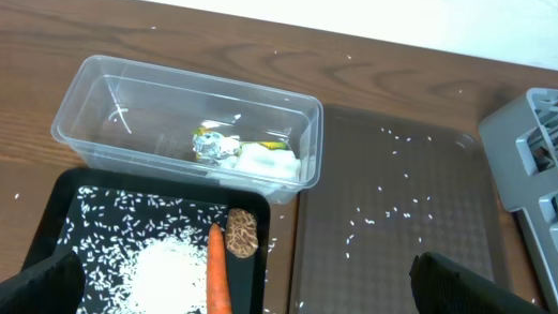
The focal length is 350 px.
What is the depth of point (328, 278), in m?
0.452
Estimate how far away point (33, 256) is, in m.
0.397
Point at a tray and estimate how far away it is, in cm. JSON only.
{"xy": [351, 302], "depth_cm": 44.1}
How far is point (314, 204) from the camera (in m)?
0.497
